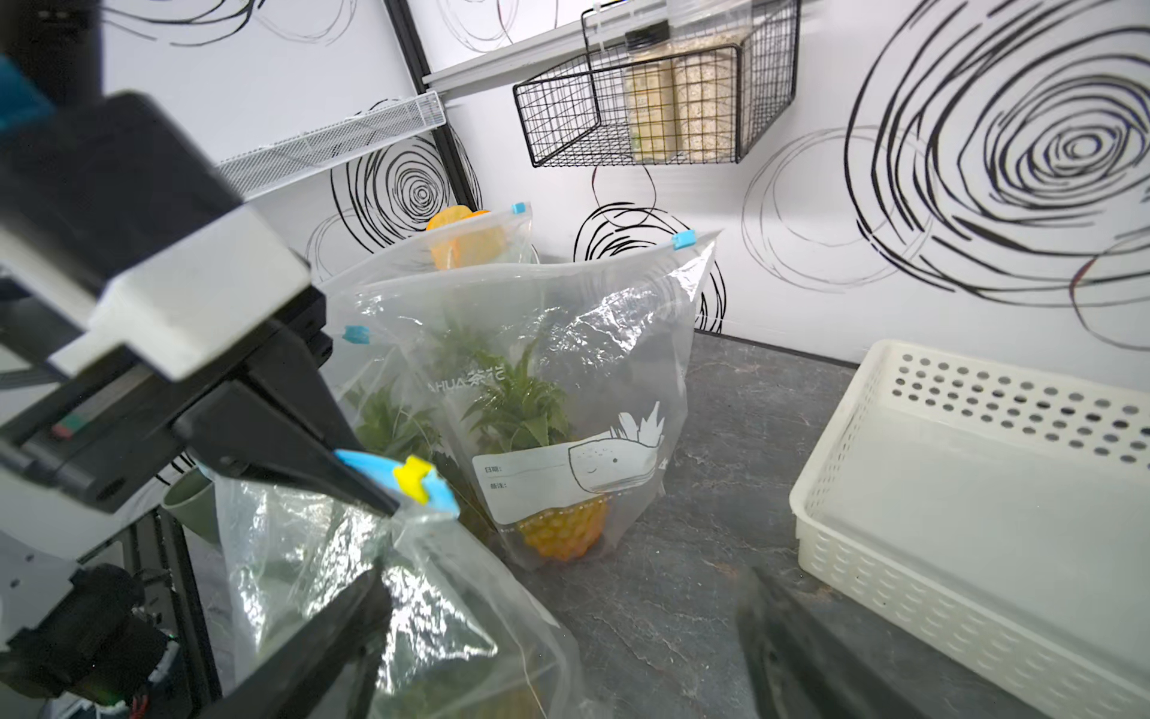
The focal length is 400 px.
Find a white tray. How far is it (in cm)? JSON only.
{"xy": [972, 490], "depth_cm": 37.7}
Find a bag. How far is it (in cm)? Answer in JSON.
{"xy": [548, 353], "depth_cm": 30.2}
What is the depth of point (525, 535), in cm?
36.3
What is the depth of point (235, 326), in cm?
9.2
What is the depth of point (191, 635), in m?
0.456
